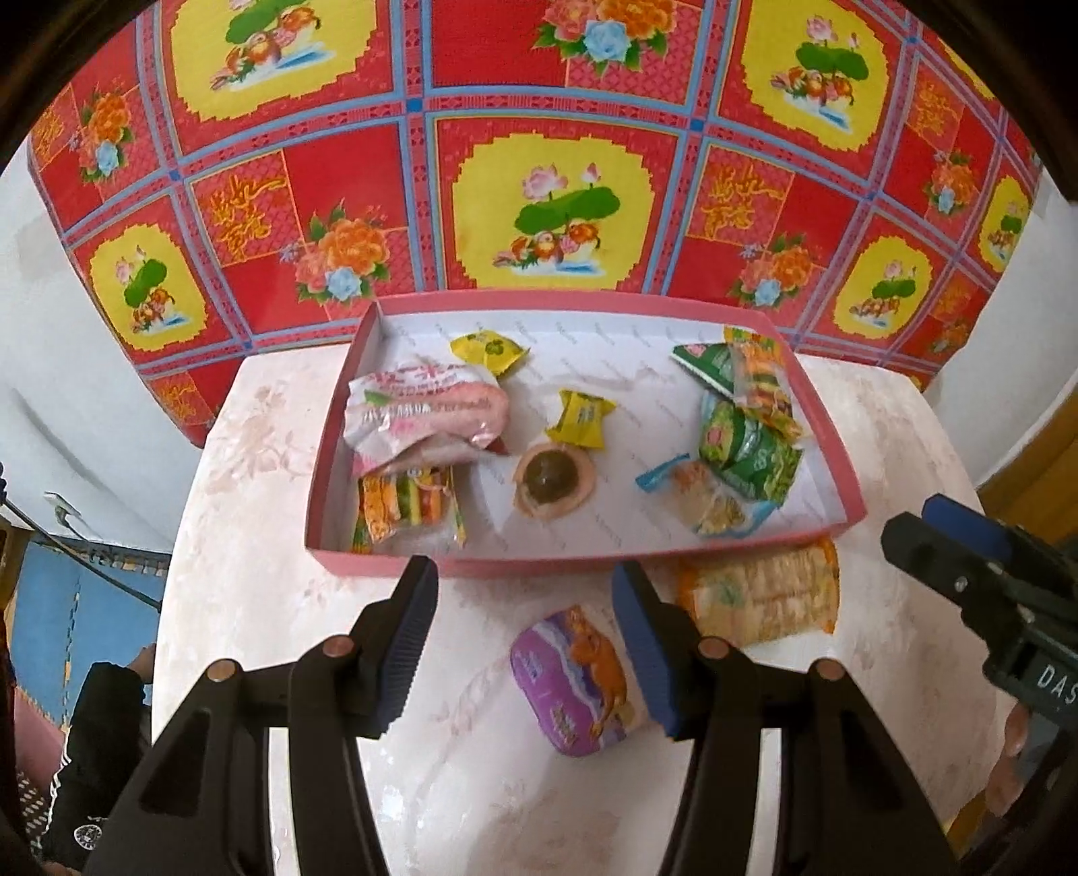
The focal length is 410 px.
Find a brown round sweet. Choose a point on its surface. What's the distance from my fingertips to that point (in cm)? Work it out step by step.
Where the fingertips would meet: pixel (521, 566), depth ~ 13.1 cm
Brown round sweet: pixel (552, 476), depth ~ 19.5 cm
Ahead = object depth - fingertip depth = 19.5 - 13.1 = 6.4 cm
Right of the fingertips ~ 1.4 cm
Down from the fingertips ~ -2.7 cm
Total distance = sqrt(ahead**2 + right**2 + down**2) = sqrt(6.4**2 + 1.4**2 + (-2.7)**2) = 7.1 cm
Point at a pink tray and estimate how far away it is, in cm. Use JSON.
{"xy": [600, 323], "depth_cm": 26.7}
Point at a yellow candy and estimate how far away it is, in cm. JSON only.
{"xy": [578, 427], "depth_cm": 20.5}
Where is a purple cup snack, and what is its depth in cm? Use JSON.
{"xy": [571, 667], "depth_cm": 14.3}
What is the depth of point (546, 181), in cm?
18.7
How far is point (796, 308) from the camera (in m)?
0.26
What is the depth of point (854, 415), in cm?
25.1
